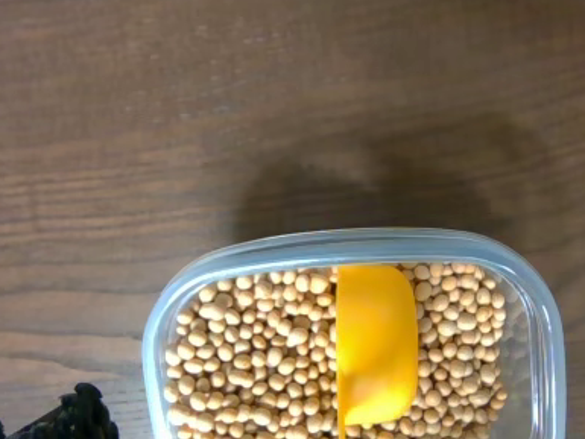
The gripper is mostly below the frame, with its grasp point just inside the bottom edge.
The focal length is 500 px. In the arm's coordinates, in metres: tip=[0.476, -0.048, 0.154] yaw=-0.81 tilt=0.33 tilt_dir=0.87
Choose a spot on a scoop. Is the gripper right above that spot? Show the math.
Scoop: at (377, 354)
Going straight down, the gripper lands at: (350, 301)
Offset right in the image: about 0.010 m
Offset up in the image: about -0.021 m
Image right, in the arm's axes = (cos(yaw), sin(yaw)) = (cos(-0.81), sin(-0.81)) = (0.689, -0.724)
Image up, in the arm's axes = (-sin(yaw), cos(yaw)) = (0.724, 0.689)
Move = offset right * image right + offset up * image up = 0.010 * (0.689, -0.724) + (-0.021) * (0.724, 0.689) = (-0.008, -0.022) m
Target = tip + move = (0.476, -0.048) + (-0.008, -0.022) = (0.468, -0.070) m
Distance to move = sqrt((-0.008)^2 + (-0.022)^2) = 0.023 m
Lined up (within 0.02 m)? 0.023 >= 0.02, so no
